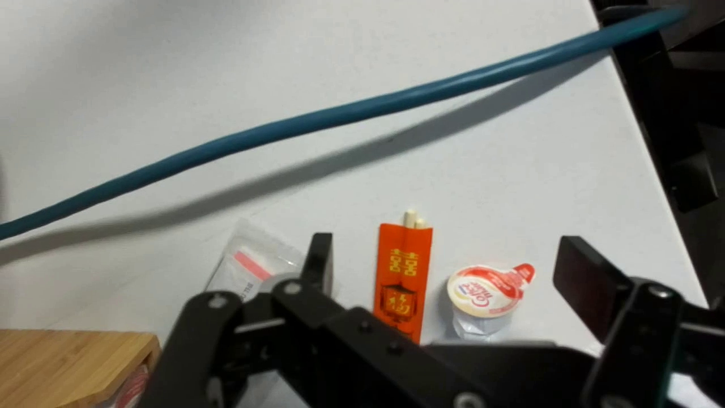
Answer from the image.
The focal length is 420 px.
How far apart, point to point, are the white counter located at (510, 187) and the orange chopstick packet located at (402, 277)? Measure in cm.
7.3

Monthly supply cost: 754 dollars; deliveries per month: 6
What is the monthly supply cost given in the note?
The monthly supply cost is 754 dollars.

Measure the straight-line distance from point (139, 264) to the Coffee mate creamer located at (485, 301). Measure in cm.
19.8

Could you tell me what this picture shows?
A black robotic gripper hovers over a white surface holding a few small items, including a packet of chopsticks and a little creamer cup, with a blue-green cable stretching across the view.

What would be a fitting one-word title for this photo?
Reaching

